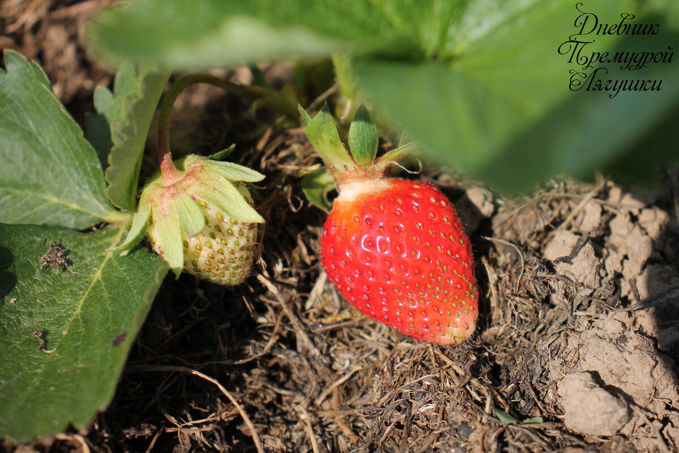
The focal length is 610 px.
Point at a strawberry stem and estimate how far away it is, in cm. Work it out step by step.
Location: (167, 108)
Opposite edges: (158, 162), (223, 79)
Size in the image = √((223 - 158)² + (162 - 79)²) = 105 px
True size ≈ 2.1 cm
Depth = focal length · true size / size in the image = 610 · 2.1 / 105 = 12.2 cm
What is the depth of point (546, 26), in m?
0.100
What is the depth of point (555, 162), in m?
0.080
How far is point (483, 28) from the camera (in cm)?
10.5
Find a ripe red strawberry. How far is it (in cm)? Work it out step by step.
Location: (398, 248)
Opposite edges: (315, 118), (458, 342)
Size in the image = √((458 - 315)² + (342 - 118)²) = 266 px
True size ≈ 5.2 cm
Depth = focal length · true size / size in the image = 610 · 5.2 / 266 = 11.9 cm
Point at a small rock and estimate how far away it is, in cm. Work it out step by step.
Location: (591, 406)
Opposite edges: (559, 383), (621, 427)
Size in the image = √((621 - 559)² + (427 - 383)²) = 76 px
True size ≈ 1.4 cm
Depth = focal length · true size / size in the image = 610 · 1.4 / 76 = 11.2 cm
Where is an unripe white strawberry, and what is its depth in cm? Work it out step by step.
Location: (200, 218)
Opposite edges: (144, 187), (254, 249)
Size in the image = √((254 - 144)² + (249 - 187)²) = 126 px
True size ≈ 2.4 cm
Depth = focal length · true size / size in the image = 610 · 2.4 / 126 = 11.6 cm
